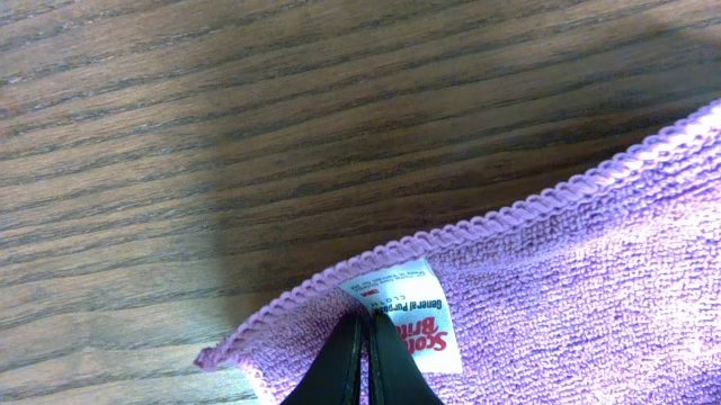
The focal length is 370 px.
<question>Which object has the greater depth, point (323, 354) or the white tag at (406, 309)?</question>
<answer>The white tag at (406, 309)</answer>
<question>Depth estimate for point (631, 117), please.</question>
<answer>8.6 centimeters</answer>
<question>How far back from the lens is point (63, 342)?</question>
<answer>10.0 centimeters</answer>
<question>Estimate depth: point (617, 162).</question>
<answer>8.3 centimeters</answer>
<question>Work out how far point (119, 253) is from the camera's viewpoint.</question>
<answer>9.4 centimeters</answer>
